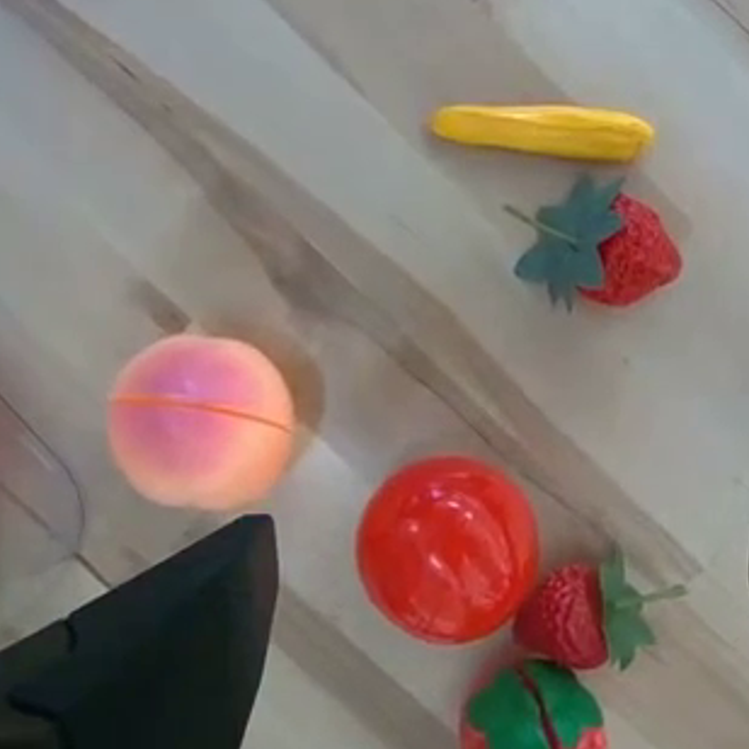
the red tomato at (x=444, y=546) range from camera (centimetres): 22
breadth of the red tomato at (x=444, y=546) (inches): 2
